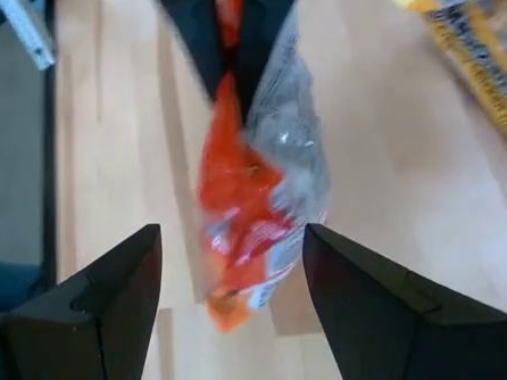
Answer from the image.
the Fire Noodle packet located at 489,9 in-plane gripper correction (centimetres; count right and down as positive): [12.9, -7.0]
distance from camera to the Fire Noodle packet located at 489,9 (centimetres): 17.6
